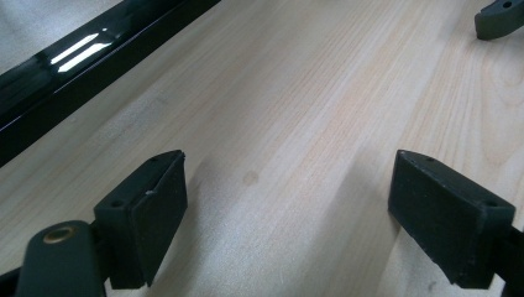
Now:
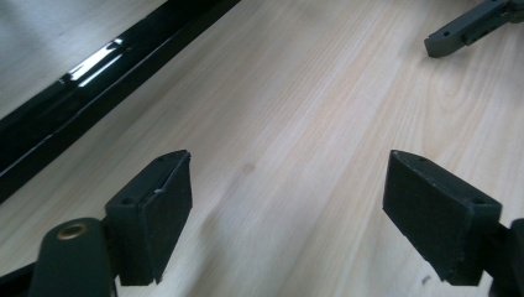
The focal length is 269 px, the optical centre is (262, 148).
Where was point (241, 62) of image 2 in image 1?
[245, 48]
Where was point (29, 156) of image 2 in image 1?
out of view
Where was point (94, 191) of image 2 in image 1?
[49, 206]
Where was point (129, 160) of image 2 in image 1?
[98, 166]
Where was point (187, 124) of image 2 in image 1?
[174, 121]
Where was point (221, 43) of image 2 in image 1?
[221, 28]
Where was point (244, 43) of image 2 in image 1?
[248, 27]
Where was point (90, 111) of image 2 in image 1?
[54, 105]
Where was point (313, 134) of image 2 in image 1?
[335, 133]
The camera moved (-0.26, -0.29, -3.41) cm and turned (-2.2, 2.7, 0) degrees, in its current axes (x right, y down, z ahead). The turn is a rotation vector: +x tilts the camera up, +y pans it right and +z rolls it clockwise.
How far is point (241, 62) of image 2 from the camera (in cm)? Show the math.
In image 1: (245, 48)
Lens distortion: small
Without the rotation = (245, 48) rotated by (2.2, -2.7, 0) degrees = (232, 36)
Disparity in y = 36 − 62 = -26 px
Pixels from centre = 36 − 148 = -112 px
Depth = (focal length × move down − pixels from centre × move ahead) / disparity = (269 × (-0.29) − (-112) × (-3.41)) / (-26) = (-78.01 − 381.92) / (-26) = -459.93 / (-26) = 17.7 cm
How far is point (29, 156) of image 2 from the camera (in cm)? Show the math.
In image 1: out of view, so can't triangulate
Depth by eye ≈ 12.7 cm
